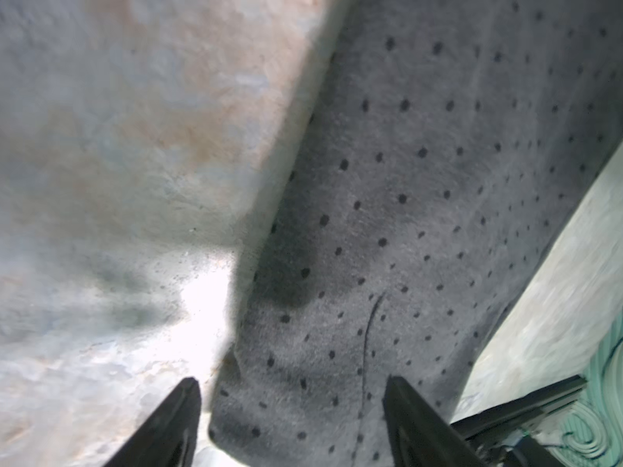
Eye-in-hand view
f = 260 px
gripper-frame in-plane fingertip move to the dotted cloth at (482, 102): 0.090 m right, 0.085 m up
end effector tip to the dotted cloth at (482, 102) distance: 0.144 m
